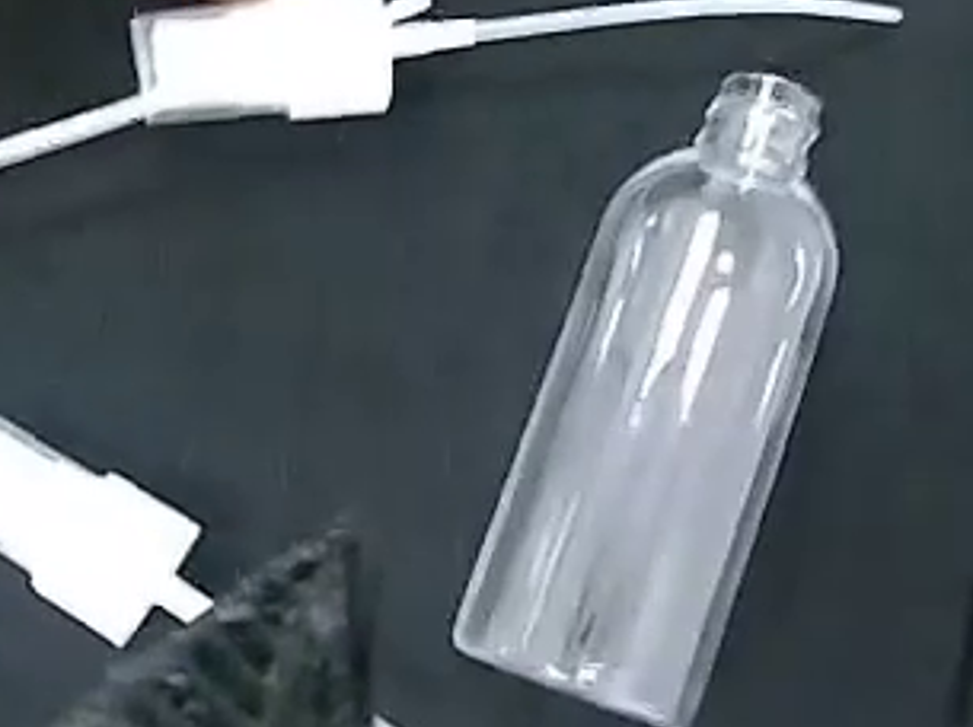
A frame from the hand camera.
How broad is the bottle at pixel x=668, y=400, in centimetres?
Side to side, the width of the bottle at pixel x=668, y=400 is about 4.1 centimetres.
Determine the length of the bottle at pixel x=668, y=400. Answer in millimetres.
Measured end to end, the bottle at pixel x=668, y=400 is approximately 109 millimetres.
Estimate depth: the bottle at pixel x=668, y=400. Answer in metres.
The bottle at pixel x=668, y=400 has a depth from the camera of 0.231 metres.
